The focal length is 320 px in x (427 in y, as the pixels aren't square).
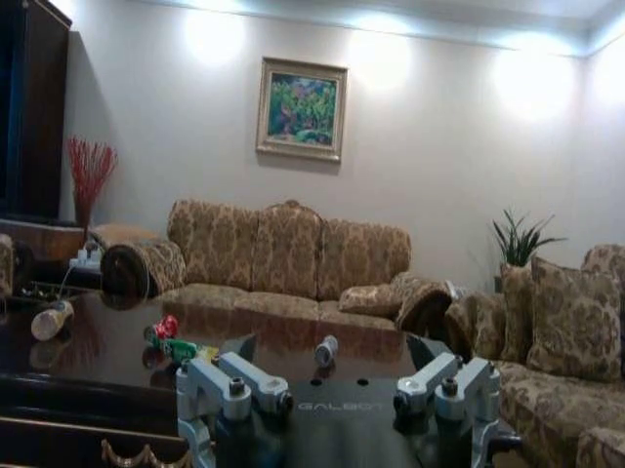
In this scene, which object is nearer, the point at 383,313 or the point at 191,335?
the point at 191,335

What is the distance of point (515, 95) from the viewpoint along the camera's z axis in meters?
2.942

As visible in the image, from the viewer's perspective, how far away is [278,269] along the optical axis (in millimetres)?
2573

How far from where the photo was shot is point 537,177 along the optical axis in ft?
9.647

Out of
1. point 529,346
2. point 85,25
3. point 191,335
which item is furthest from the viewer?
point 85,25

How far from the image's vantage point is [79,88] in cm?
287.2

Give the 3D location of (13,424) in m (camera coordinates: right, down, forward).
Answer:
(-0.785, 0.362, 0.815)

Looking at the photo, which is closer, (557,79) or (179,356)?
(179,356)

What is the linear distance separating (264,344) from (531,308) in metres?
1.335

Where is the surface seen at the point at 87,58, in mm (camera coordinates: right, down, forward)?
(-2097, -1239, 2873)

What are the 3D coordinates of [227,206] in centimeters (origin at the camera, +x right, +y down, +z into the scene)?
(-75.6, -20.6, 267.7)

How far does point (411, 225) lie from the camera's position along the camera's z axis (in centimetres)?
292.3

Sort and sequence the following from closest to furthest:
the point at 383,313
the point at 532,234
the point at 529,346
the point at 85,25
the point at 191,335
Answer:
the point at 191,335, the point at 529,346, the point at 383,313, the point at 532,234, the point at 85,25

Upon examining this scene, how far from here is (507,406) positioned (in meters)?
1.317

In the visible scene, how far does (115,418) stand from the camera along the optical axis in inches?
32.06

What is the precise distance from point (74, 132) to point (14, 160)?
500 mm

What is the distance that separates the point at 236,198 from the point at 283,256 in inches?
27.06

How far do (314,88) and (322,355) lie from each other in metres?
2.281

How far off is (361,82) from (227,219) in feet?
5.045

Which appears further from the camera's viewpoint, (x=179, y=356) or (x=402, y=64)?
(x=402, y=64)

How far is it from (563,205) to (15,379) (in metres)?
3.781

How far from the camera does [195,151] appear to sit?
2.906 metres

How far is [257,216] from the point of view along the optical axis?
267.3cm
